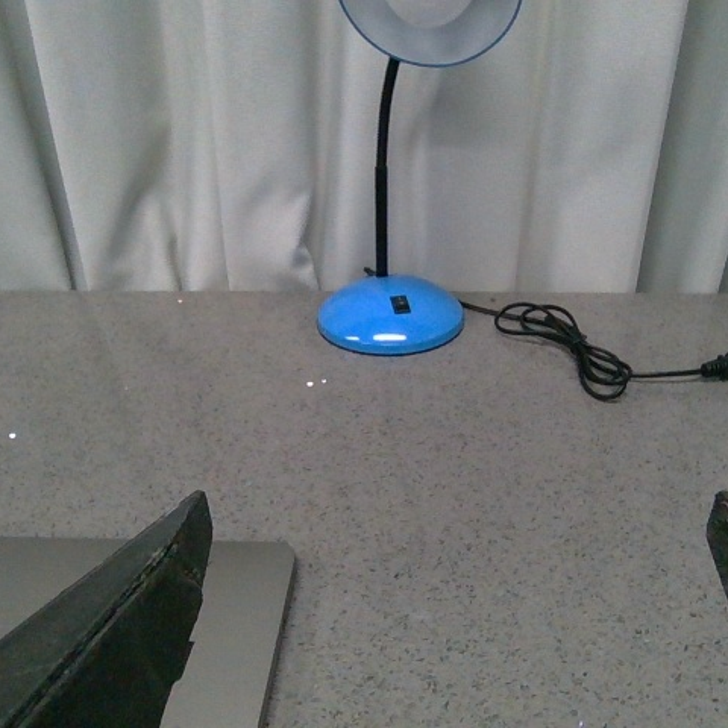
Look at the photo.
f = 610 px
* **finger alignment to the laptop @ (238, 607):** 0.088 meters to the left, then 0.185 meters down
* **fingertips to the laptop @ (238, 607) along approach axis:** 0.126 meters
